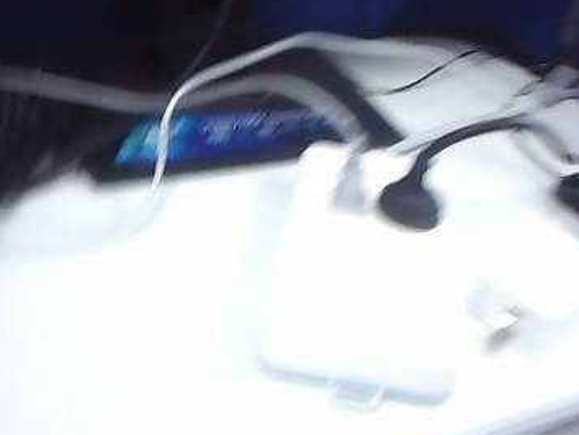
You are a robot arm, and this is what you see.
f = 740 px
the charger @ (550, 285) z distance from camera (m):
0.377
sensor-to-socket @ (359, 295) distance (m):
0.354
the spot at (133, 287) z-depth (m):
0.381
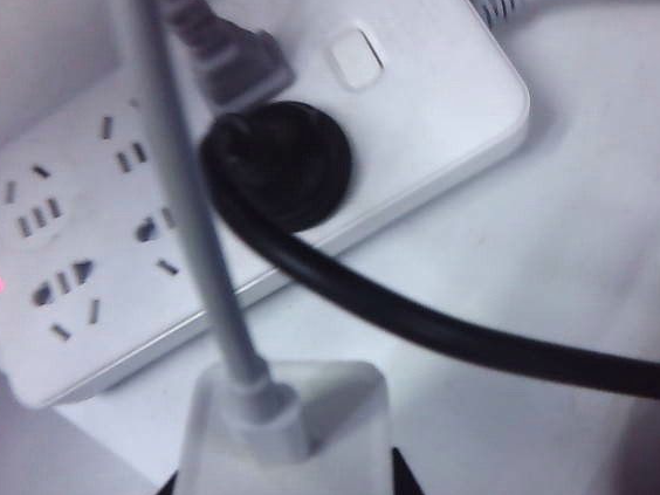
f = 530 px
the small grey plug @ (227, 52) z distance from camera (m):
0.151
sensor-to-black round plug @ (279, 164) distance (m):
0.145
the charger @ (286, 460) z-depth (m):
0.080
